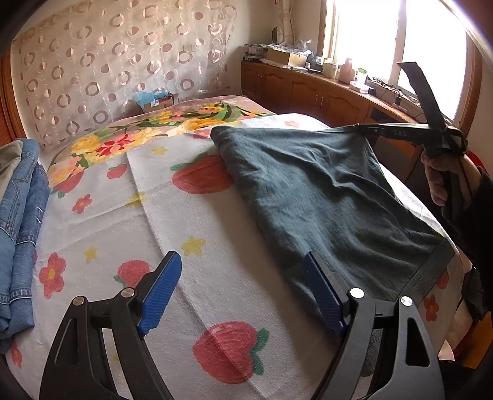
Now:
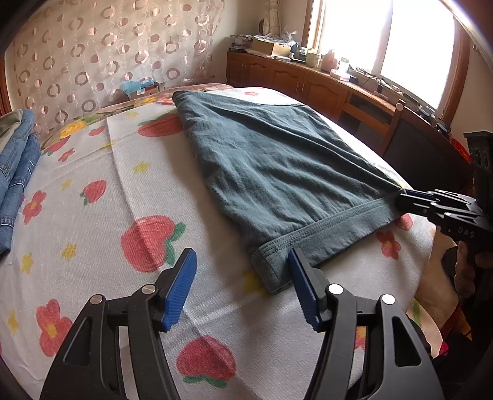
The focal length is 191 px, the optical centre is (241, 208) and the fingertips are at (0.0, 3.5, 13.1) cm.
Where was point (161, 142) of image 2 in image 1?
[209, 204]
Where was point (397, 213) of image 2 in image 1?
[440, 270]
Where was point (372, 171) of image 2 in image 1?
[420, 227]
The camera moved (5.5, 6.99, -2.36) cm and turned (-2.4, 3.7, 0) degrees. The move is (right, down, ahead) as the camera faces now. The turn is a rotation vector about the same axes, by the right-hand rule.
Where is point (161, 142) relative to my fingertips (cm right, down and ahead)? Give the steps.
In image 1: (209, 204)
Lens distortion: too large to triangulate
Depth ~ 21.2 cm
Right of the camera ~ -9.9 cm
Down from the camera ~ -8.2 cm
From the fingertips = (right, down, depth) - fingertips = (-9.9, -8.2, 21.2) - (0.0, 3.5, 13.1) = (-9.9, -11.7, 8.1) cm
Between the fingers? no
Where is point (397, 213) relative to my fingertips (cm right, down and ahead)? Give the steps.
In image 1: (440, 270)
Lens distortion: too large to triangulate
Depth ~ 16.1 cm
Right of the camera ~ 17.3 cm
Down from the camera ~ 0.6 cm
From the fingertips = (right, down, depth) - fingertips = (17.3, 0.6, 16.1) - (0.0, 3.5, 13.1) = (17.3, -2.9, 3.0) cm
Between the fingers? no
